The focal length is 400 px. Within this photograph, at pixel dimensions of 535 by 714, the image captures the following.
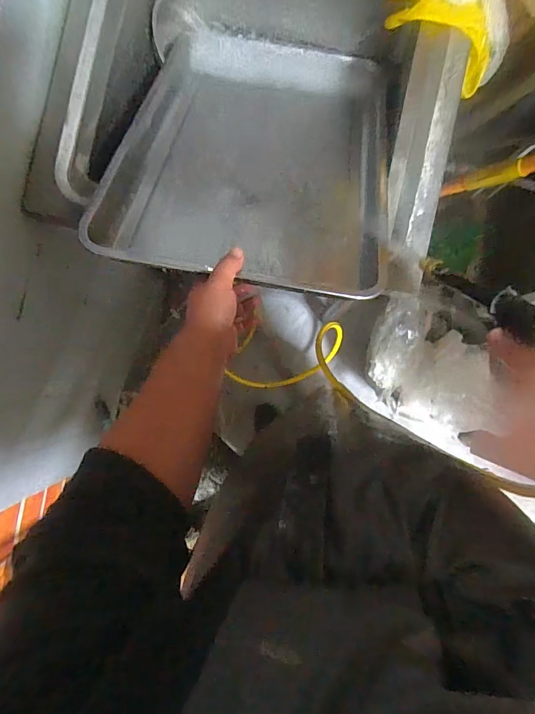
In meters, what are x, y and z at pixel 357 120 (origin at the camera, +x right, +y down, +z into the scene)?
(0.163, -0.428, 0.733)

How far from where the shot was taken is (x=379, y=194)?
0.59 metres

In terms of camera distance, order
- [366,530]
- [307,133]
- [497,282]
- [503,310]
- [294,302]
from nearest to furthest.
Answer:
1. [366,530]
2. [503,310]
3. [307,133]
4. [497,282]
5. [294,302]

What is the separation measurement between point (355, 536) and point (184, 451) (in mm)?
171

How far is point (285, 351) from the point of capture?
1.38 m

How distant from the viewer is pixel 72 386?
2.728ft

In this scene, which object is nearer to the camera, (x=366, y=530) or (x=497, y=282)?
(x=366, y=530)

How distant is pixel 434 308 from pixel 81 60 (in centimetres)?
92.9

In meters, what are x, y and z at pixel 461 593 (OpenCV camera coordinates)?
(0.116, 0.142, 0.243)

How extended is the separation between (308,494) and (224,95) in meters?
0.73

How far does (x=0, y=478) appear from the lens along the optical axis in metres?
0.66

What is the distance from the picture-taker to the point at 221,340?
0.44 meters

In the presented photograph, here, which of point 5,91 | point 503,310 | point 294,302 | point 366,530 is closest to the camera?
point 366,530

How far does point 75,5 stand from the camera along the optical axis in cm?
56.1

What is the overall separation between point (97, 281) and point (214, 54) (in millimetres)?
491

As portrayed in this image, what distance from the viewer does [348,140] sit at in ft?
2.36

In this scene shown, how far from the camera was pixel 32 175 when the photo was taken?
613 millimetres

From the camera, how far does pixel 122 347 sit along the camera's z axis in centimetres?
97.8

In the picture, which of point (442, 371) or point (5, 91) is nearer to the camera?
point (5, 91)

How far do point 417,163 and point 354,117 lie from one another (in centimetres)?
21.1

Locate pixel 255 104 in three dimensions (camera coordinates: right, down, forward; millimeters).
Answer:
(-22, -466, 746)

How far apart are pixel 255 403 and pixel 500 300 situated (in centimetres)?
105.2

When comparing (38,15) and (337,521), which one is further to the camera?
(38,15)
